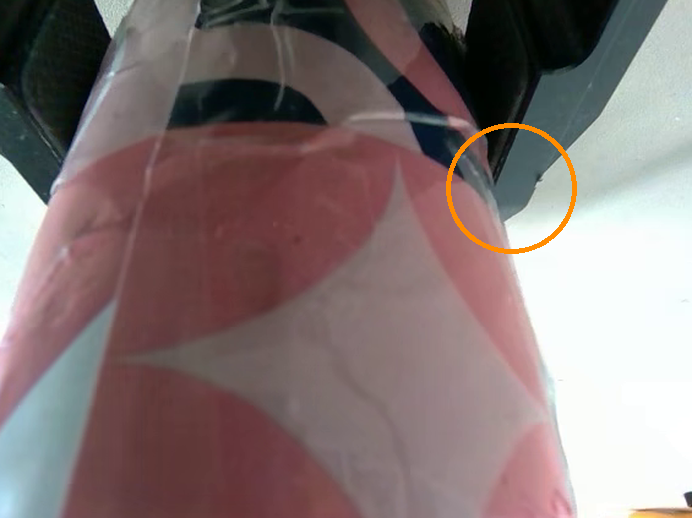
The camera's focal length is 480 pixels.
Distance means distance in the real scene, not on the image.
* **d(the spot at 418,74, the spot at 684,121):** 8.1 cm
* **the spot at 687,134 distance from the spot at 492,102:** 7.1 cm
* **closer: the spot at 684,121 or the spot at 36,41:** The spot at 36,41
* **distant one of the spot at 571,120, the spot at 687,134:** The spot at 687,134
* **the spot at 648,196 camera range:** 12.5 cm
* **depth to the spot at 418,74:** 6.1 cm
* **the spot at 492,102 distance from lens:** 6.7 cm
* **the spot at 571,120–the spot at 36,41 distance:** 7.0 cm
